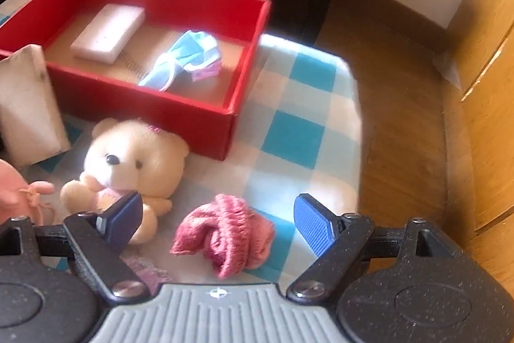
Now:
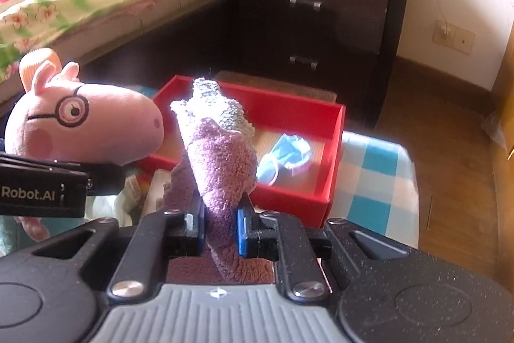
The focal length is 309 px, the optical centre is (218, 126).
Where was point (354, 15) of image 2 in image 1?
out of view
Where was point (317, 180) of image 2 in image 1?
[228, 89]
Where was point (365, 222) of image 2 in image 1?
[290, 146]
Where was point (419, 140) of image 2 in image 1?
[363, 64]
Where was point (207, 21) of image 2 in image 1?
out of view
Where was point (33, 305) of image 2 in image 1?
on the gripper
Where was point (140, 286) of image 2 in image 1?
on the gripper
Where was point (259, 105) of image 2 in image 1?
out of view
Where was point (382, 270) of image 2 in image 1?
on the gripper
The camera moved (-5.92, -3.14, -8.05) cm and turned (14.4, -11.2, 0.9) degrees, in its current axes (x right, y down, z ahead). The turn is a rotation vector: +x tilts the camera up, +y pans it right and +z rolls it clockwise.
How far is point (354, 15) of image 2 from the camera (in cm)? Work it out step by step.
Match in image 1: out of view, so can't triangulate
Depth by eye ≈ 70.2 cm
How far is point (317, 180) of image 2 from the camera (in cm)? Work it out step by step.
Match in image 1: (228, 89)
Lens distortion: too large to triangulate
Depth by eye ≈ 39.2 cm
